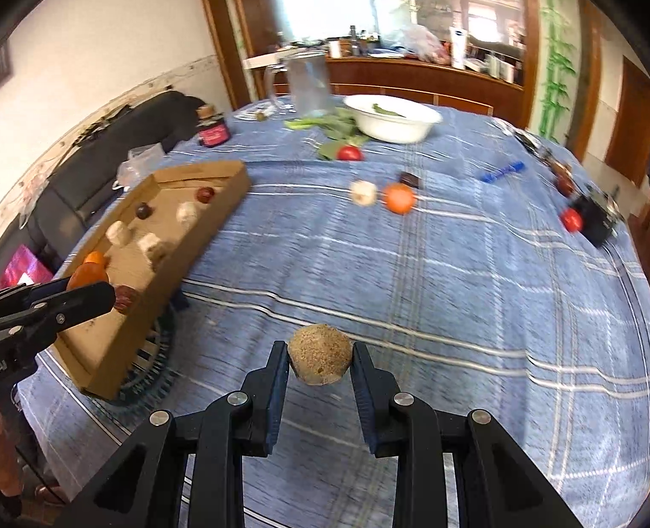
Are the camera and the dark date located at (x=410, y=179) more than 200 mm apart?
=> yes
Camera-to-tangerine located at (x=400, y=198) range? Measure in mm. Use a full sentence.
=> Measured from the camera, the tangerine located at (x=400, y=198) is 246 mm away.
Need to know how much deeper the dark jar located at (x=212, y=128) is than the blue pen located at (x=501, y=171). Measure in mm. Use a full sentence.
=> Seen from the camera, the dark jar located at (x=212, y=128) lies further off than the blue pen located at (x=501, y=171) by about 132 mm.
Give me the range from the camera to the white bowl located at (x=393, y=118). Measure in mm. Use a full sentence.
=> Seen from the camera, the white bowl located at (x=393, y=118) lies at a depth of 312 mm.
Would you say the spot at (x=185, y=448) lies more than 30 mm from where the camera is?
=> yes
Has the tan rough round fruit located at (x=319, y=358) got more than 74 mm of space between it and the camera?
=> yes
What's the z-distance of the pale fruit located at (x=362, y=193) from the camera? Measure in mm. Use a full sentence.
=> The pale fruit located at (x=362, y=193) appears at a camera distance of 265 mm.
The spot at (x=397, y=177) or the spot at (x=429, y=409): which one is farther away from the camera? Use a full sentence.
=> From the camera's viewpoint, the farther of the spot at (x=397, y=177) and the spot at (x=429, y=409) is the spot at (x=397, y=177).
